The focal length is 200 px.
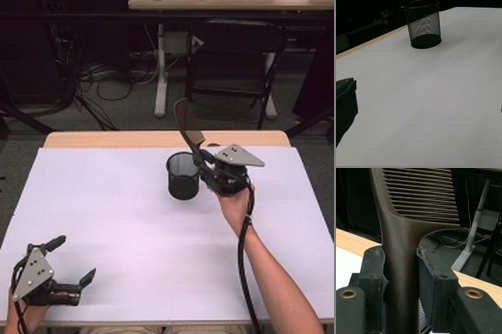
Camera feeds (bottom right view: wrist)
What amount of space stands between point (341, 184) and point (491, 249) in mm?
1143

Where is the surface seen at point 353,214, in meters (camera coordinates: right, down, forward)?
(-0.548, -0.311, 1.614)

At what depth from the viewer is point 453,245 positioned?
187.8 cm

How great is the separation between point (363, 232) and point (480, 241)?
1.050 m

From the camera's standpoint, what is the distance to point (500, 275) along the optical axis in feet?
5.019

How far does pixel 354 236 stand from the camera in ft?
1.709

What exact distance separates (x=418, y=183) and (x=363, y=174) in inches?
58.45

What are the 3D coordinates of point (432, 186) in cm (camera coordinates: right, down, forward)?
(0.6, -3.2, 10.1)

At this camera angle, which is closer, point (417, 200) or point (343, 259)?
point (417, 200)

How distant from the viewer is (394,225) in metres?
0.087

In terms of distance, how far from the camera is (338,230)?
53.7 centimetres

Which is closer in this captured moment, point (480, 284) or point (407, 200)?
point (407, 200)

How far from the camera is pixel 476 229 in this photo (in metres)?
1.583

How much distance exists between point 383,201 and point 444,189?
0.033 metres

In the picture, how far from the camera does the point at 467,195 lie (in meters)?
1.694

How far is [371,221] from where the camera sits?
161.3cm

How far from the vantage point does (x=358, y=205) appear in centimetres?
156.0

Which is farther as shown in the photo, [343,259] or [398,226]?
[343,259]

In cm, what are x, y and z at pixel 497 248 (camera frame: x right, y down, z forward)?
(36.7, -1.3, 102.8)

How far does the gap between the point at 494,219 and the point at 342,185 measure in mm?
1163
